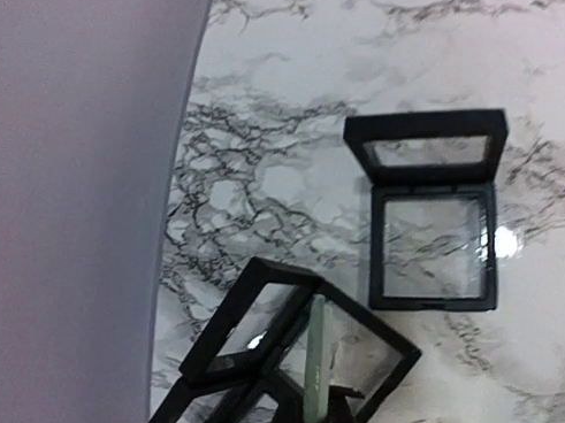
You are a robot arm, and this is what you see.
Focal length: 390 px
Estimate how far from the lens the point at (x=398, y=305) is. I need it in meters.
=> 0.201 meters.
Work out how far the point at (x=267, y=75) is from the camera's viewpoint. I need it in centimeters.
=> That's 27.4 centimeters.
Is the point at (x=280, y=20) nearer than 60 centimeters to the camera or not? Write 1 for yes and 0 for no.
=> 1
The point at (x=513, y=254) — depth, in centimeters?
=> It's roughly 18.7 centimeters from the lens.
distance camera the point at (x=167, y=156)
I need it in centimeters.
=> The camera is 32.2 centimeters from the point at (x=167, y=156).
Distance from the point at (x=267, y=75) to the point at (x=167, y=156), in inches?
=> Approximately 4.4 inches.
